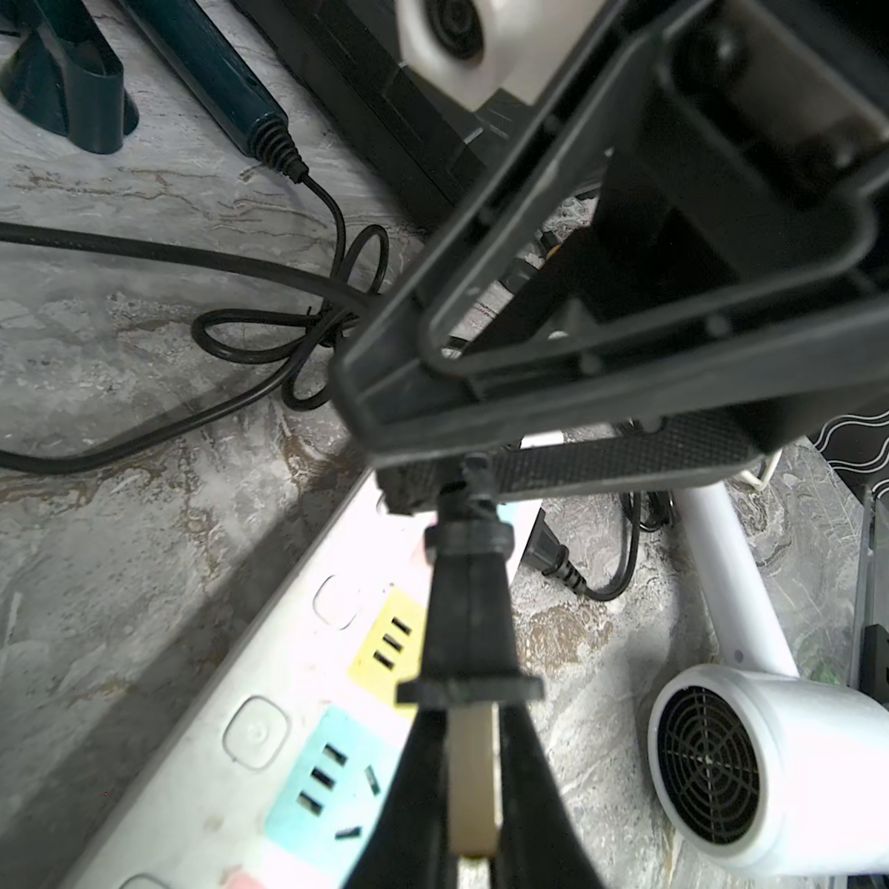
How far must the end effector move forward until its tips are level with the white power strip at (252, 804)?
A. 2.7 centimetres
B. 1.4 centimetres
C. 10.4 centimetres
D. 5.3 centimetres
B
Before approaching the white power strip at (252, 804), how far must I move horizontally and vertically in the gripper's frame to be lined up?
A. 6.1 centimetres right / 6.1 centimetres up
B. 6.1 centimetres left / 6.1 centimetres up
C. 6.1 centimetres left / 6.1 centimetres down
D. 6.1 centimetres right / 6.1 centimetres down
C
